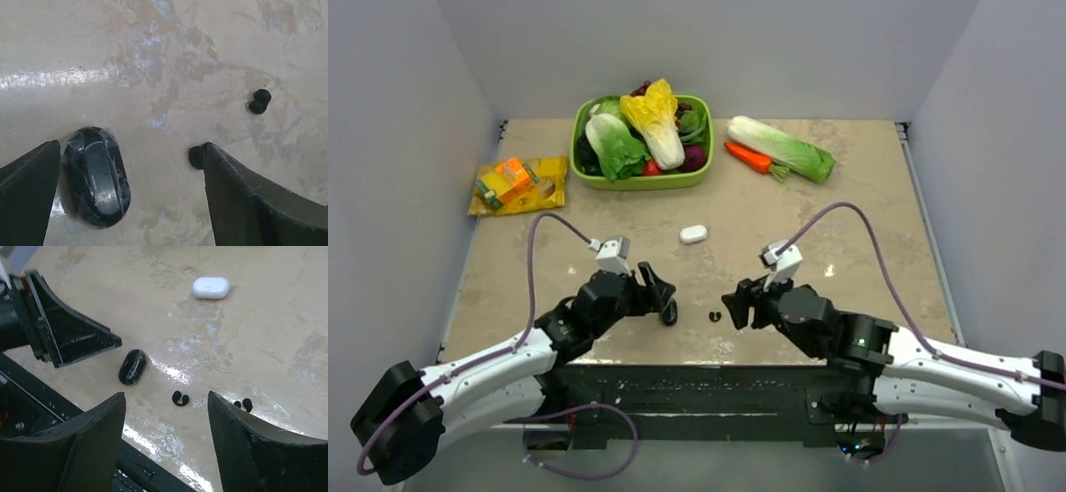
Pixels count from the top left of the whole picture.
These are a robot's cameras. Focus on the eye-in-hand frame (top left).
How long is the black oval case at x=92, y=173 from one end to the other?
The longest side of the black oval case at x=92, y=173 is approximately 6.4 cm.
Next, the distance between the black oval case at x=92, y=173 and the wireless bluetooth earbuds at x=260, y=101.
The direct distance between the black oval case at x=92, y=173 and the wireless bluetooth earbuds at x=260, y=101 works out to 20.0 cm.
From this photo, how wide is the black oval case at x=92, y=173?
Side to side, the width of the black oval case at x=92, y=173 is about 3.8 cm.
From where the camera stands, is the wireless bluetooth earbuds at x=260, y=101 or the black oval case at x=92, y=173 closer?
Checking the wireless bluetooth earbuds at x=260, y=101 against the black oval case at x=92, y=173, the one with less depth is the black oval case.
